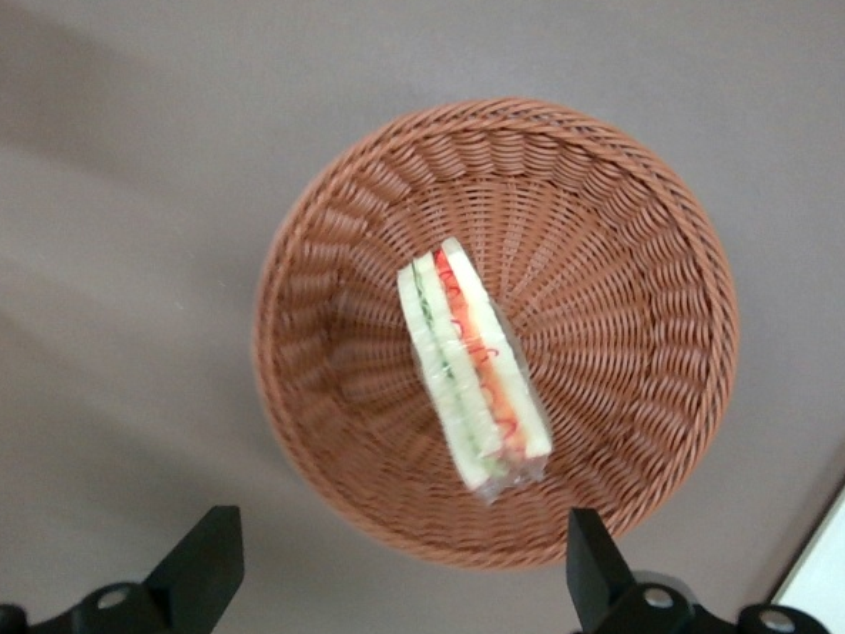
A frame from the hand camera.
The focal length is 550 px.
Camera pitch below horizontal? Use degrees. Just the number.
79
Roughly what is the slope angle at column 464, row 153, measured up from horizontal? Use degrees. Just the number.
62
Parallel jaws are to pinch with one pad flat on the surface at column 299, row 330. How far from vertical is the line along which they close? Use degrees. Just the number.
60
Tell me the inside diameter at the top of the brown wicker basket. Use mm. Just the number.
273
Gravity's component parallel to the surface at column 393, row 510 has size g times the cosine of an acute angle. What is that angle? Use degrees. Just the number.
34
